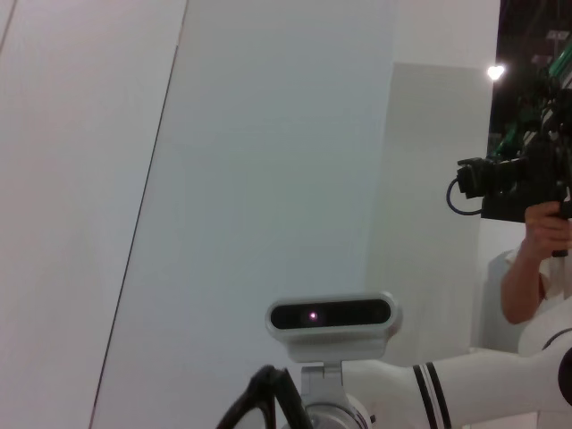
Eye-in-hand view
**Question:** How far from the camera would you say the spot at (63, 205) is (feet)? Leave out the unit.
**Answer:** 2.3

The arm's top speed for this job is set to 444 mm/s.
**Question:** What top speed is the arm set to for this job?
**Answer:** 444 mm/s

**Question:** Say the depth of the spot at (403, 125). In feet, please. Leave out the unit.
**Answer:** 6.7

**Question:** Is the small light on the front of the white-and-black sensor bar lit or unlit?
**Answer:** Lit

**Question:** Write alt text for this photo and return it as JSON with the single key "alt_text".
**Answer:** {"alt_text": "White robot arm with a rounded sensor bar in front of plain white panels, with a person's arm holding a black camera at the right"}

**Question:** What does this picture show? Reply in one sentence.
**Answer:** A white robot arm with a sensor bar mounted on it stands in front of pale wall panels, while a person at the right edge holds up a black camera rig.

